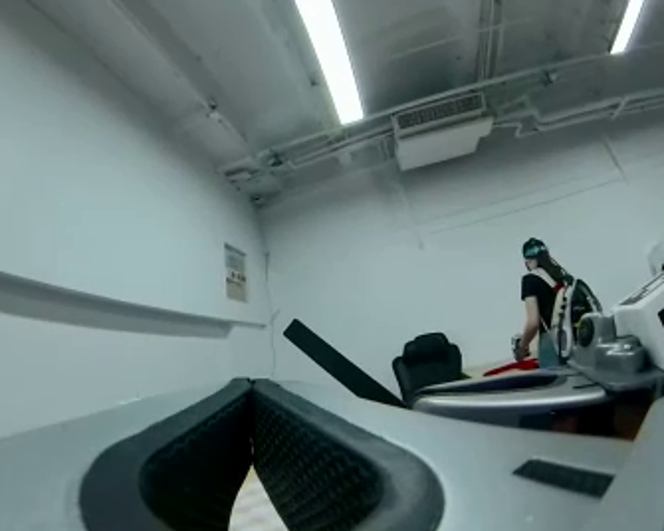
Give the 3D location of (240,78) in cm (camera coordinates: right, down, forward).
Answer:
(-68.2, -154.5, 209.0)

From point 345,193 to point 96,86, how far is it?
2650 mm

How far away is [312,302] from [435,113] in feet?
7.20

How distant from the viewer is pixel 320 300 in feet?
10.55

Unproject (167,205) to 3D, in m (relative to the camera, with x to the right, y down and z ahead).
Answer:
(-1.176, -0.433, 1.905)

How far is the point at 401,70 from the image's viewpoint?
2473 millimetres

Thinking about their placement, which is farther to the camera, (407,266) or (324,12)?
(407,266)

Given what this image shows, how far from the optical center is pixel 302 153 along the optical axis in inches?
118.03

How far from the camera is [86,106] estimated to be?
1230 millimetres

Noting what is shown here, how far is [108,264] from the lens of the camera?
1.31 meters

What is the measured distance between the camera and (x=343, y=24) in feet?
6.32

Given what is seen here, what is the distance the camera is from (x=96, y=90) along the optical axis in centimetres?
131.1

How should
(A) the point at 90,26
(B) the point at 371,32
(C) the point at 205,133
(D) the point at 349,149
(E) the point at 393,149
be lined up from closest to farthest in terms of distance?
(A) the point at 90,26, (B) the point at 371,32, (C) the point at 205,133, (D) the point at 349,149, (E) the point at 393,149

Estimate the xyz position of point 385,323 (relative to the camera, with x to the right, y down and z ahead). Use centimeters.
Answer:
(53.8, 58.0, 306.1)

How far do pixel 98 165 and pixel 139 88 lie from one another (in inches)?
33.25

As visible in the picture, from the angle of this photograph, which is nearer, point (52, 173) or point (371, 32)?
point (52, 173)

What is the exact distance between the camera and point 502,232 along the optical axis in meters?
3.00

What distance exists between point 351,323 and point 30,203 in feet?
9.31

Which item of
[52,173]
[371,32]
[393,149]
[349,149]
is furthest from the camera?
[393,149]

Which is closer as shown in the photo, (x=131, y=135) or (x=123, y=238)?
(x=123, y=238)

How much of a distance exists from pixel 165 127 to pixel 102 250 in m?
1.30

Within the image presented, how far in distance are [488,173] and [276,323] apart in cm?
279.5

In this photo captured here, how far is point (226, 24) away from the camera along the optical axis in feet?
5.32
